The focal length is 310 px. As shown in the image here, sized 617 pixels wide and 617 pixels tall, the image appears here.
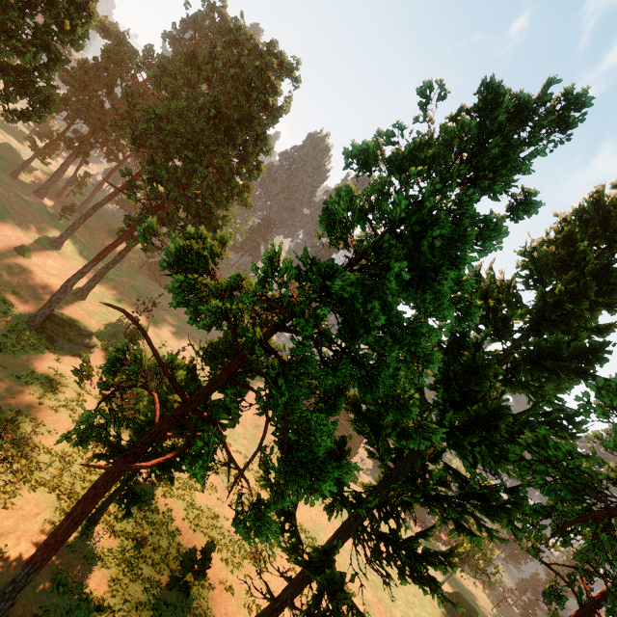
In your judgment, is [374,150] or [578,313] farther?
[578,313]

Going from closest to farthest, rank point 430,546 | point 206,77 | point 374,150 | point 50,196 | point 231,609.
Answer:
point 374,150 < point 231,609 < point 206,77 < point 50,196 < point 430,546

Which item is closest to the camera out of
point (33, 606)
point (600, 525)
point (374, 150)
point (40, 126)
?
point (374, 150)

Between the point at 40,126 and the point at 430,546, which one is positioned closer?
the point at 430,546

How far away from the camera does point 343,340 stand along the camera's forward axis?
8539 millimetres

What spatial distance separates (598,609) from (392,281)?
75.7 feet

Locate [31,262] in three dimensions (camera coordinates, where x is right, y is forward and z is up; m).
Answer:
(-30.10, 33.50, 4.97)

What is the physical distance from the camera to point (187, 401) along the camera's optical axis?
8773mm

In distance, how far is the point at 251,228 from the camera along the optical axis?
75.6 meters

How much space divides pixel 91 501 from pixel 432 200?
38.5 ft

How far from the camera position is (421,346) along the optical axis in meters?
6.88

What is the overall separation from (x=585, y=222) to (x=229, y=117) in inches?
1027

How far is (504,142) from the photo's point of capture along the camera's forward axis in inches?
302

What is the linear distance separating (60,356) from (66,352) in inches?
34.9

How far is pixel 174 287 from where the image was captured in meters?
7.68

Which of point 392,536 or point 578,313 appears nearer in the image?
point 578,313

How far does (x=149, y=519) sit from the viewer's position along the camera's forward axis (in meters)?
20.5

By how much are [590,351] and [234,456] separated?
32460 millimetres

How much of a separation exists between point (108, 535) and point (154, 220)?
18.6m

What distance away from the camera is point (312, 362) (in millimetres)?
9148

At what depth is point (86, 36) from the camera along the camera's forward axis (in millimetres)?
22594

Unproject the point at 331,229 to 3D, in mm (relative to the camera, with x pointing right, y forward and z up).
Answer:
(557, 7590, 1933)

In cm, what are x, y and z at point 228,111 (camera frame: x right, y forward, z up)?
(-943, 3656, 2337)
